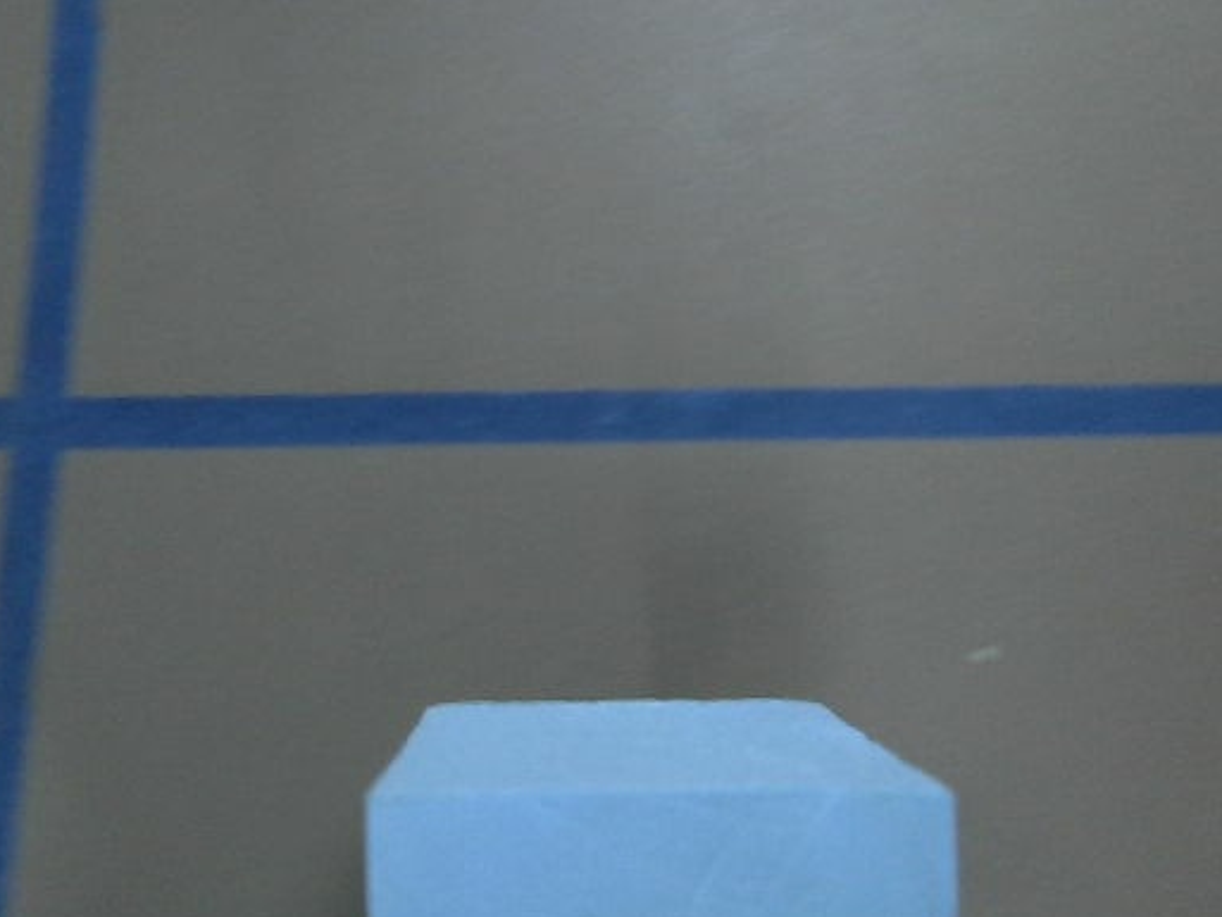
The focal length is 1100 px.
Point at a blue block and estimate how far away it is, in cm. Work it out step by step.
Position in the image: (618, 825)
Opposite edges: (370, 825), (954, 825)
Apparent span = 954 - 370 = 584 px
Real span ≈ 5.9 cm
Depth = focal length * real span / apparent span = 1100 * 5.9 / 584 = 11.1 cm
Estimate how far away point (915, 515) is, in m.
0.211
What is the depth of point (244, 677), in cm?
20.4
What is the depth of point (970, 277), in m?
0.218
